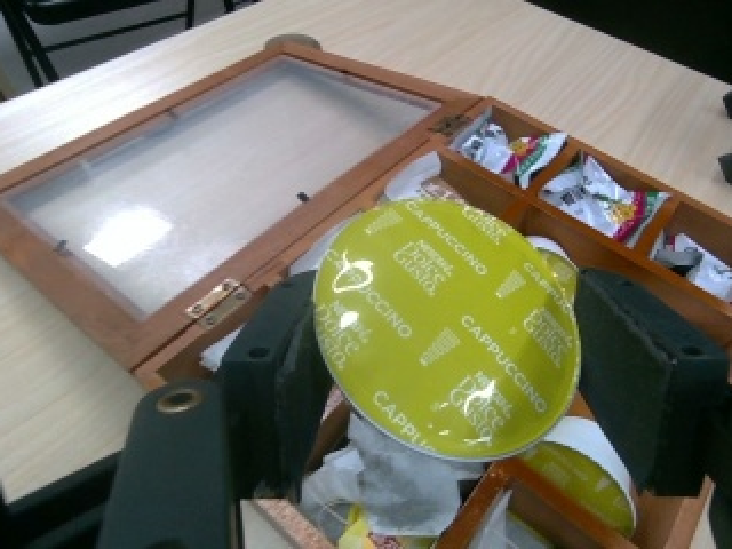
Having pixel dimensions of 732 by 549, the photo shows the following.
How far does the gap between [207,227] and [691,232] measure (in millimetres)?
283

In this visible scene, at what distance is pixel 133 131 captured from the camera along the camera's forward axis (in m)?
0.34

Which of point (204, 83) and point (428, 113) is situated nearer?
point (428, 113)

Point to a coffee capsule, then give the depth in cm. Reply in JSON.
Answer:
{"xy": [447, 328], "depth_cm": 9.0}

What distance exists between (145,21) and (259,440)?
5.479ft

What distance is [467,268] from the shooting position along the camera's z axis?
3.77 inches

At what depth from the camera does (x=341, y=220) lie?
9.67 inches

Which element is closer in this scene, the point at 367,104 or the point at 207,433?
the point at 207,433

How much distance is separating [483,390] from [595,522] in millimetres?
118

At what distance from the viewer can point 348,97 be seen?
0.39m

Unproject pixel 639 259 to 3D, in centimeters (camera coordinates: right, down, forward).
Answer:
(13.6, -0.7, 23.6)

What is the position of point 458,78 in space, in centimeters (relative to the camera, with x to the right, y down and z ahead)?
(8.1, -16.9, 42.3)

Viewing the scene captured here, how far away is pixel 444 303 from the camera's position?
0.09m

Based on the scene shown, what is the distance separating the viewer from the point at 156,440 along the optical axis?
6.2cm

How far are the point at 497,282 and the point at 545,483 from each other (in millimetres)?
113

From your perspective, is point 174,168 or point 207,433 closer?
point 207,433

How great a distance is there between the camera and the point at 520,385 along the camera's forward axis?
87mm

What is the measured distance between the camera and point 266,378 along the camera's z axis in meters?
0.07
